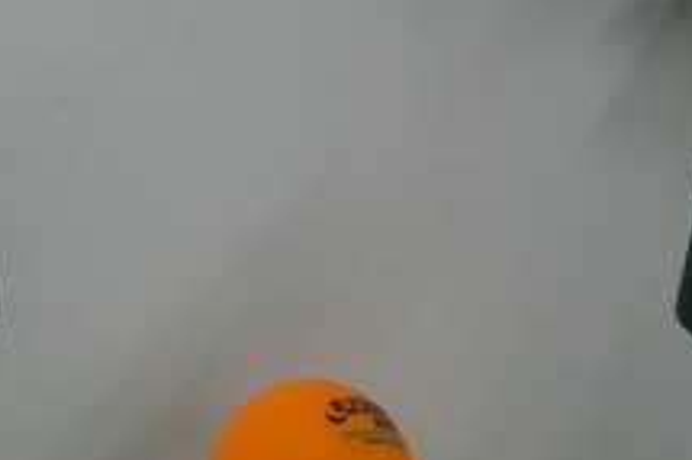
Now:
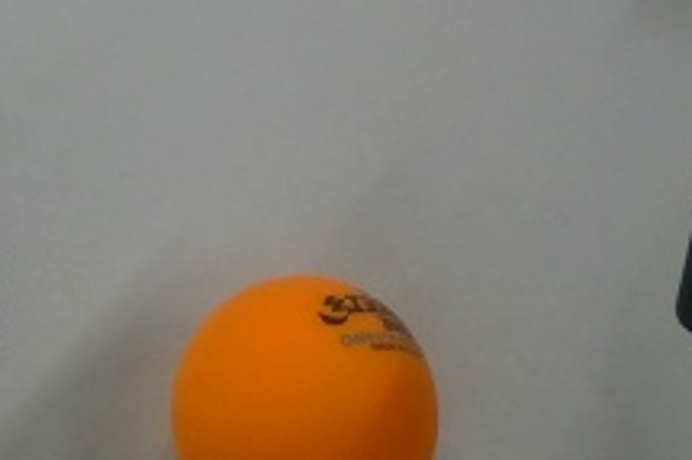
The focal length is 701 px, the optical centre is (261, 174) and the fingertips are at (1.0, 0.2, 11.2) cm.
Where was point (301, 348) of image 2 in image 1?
[310, 440]
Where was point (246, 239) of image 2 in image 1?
[264, 336]
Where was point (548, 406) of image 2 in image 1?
out of view
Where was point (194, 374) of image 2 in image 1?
[224, 456]
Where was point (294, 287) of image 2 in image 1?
[305, 389]
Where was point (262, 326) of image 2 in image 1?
[280, 422]
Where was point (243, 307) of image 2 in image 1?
[265, 405]
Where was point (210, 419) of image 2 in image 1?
out of view
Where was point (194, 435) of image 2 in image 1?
out of view
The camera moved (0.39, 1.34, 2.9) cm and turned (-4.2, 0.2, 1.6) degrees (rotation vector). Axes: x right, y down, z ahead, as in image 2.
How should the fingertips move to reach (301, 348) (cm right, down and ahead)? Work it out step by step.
Same point in image 1: (310, 440)
Lens distortion: small
With the camera's turn undone = (310, 440) rotated by (4.2, -0.2, -1.6) degrees = (313, 381)
Parallax in y = 381 − 348 = 33 px
Pixels from centre = 381 − 174 = 207 px
Depth = (focal length × move down − pixels from centre × move ahead) / parallax = (701 × 1.34 − 207 × 2.9) / 33 = (939.34 − 600.3) / 33 = 339.04 / 33 = 10.3 cm
Right of the camera = (x − centre x) × depth / focal length = (301 − 261) × 10.3 / 701 = 0.6 cm
Down from the camera = (y − centre y) × depth / focal length = (348 − 174) × 10.3 / 701 = 2.6 cm
From the fingertips = (right, down, depth) − fingertips = (0.6, 2.6, 10.3) − (1.0, 0.2, 11.2) = (-0.4, 2.4, -0.9) cm
Is that point where the fingertips would close? no
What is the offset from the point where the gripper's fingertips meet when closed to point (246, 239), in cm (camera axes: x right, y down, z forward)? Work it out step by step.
Same point in image 1: (264, 336)
Lens distortion: small
With the camera's turn undone = (264, 336) rotated by (4.2, -0.2, -1.6) degrees = (265, 283)
Parallax in y = 283 − 239 = 44 px
Pixels from centre = 283 − 174 = 109 px
Depth = (focal length × move down − pixels from centre × move ahead) / parallax = (701 × 1.34 − 109 × 2.9) / 44 = (939.34 − 316.1) / 44 = 623.24 / 44 = 14.2 cm
Right of the camera = (x − centre x) × depth / focal length = (246 − 261) × 14.2 / 701 = -0.3 cm
Down from the camera = (y − centre y) × depth / focal length = (239 − 174) × 14.2 / 701 = 1.3 cm
From the fingertips = (right, down, depth) − fingertips = (-0.3, 1.3, 14.2) − (1.0, 0.2, 11.2) = (-1.3, 1.1, 3.0) cm
Is that point where the fingertips would close? no
